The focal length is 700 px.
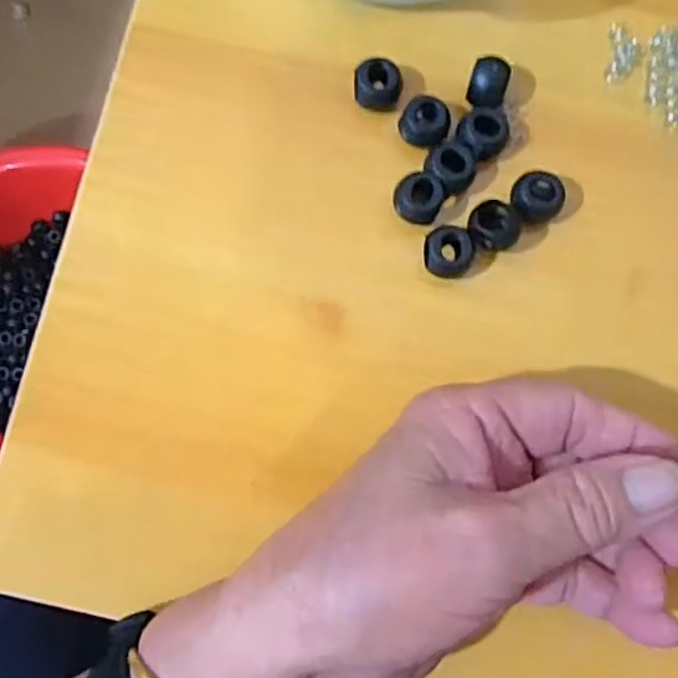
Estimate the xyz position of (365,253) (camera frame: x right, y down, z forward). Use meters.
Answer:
(0.009, -0.030, 0.242)

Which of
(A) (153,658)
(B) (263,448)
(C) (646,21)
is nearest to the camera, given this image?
(A) (153,658)

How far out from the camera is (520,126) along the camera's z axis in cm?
24.9

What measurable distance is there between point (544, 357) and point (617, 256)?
0.146 feet

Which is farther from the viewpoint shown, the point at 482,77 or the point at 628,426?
the point at 482,77

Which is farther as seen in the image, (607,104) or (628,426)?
(607,104)

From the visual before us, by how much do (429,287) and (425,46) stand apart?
0.294ft

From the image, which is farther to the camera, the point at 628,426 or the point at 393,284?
the point at 393,284

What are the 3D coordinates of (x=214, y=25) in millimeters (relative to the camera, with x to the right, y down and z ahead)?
(-46, -115, 253)

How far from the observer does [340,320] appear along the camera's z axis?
23.5cm

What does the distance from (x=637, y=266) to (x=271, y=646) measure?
17.1cm

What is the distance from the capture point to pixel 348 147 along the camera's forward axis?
0.248 metres

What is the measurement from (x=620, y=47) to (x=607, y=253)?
3.01 inches

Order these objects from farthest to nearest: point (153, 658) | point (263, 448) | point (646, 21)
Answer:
point (646, 21), point (263, 448), point (153, 658)

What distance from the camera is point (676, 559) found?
7.48 inches

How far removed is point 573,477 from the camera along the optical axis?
0.170 meters

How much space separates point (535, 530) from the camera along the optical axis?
6.31 inches

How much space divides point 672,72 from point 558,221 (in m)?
0.069

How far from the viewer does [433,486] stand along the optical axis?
16.9 centimetres

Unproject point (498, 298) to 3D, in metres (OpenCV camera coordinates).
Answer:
(0.054, -0.014, 0.237)

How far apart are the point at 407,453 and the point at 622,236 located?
0.122 m

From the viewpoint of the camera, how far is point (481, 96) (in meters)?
0.239

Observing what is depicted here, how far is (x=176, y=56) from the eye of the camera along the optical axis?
249 millimetres
